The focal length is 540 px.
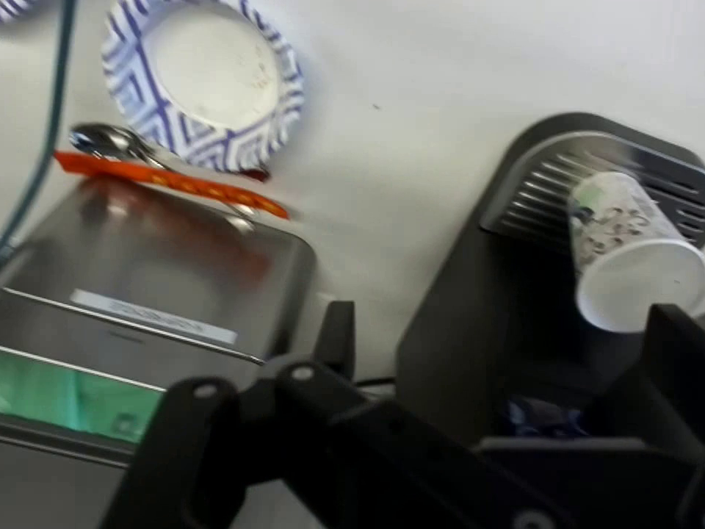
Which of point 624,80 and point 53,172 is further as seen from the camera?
point 53,172

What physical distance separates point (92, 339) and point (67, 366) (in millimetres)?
25

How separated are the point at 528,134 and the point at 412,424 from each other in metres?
0.407

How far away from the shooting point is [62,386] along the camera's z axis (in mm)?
410

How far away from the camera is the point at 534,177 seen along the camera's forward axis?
442 millimetres

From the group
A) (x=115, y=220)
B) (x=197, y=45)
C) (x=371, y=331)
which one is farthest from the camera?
(x=371, y=331)

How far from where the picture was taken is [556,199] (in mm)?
452

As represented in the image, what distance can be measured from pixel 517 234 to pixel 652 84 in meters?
0.162

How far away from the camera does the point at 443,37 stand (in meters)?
0.414

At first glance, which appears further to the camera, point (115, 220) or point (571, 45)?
point (115, 220)

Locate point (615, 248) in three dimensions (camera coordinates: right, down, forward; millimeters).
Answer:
(176, -11, 347)

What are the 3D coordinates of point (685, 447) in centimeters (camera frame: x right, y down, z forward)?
(18.4, 10.1, 28.3)

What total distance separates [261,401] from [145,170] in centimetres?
44.2

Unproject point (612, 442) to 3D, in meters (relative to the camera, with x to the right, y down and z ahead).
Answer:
(0.048, 0.033, 0.095)

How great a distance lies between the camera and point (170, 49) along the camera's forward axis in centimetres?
44.5

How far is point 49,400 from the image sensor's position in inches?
16.66

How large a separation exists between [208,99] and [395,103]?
0.159m

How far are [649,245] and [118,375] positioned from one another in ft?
1.227

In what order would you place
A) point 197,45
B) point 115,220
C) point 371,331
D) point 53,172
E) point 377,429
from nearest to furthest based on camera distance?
point 377,429
point 197,45
point 115,220
point 53,172
point 371,331

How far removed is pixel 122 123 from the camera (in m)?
0.495

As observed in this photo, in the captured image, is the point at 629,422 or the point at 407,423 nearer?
the point at 407,423

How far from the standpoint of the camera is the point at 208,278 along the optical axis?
485 mm

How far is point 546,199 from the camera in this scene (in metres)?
0.453
